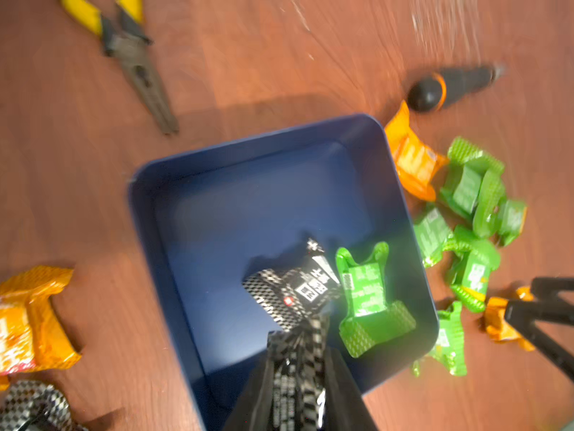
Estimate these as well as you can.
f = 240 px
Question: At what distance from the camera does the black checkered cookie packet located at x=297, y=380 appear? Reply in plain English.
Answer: 7.2 cm, roughly.

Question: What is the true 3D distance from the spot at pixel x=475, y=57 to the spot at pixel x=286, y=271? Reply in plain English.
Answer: My estimate is 35.5 cm.

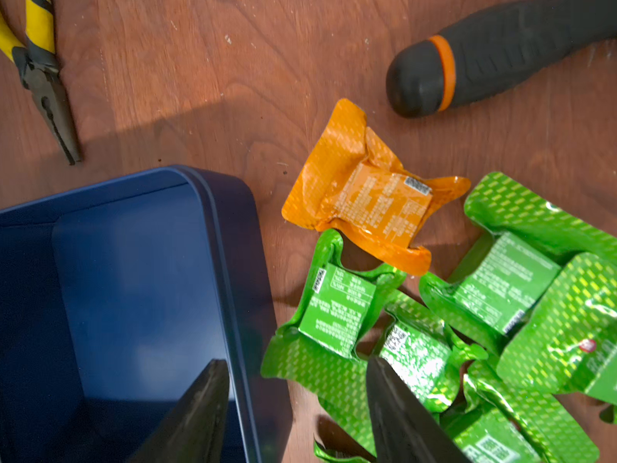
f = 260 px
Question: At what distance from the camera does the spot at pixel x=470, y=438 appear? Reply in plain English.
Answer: 14.2 cm, roughly.

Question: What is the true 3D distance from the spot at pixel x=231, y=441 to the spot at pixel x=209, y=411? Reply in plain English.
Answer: My estimate is 15.6 cm.

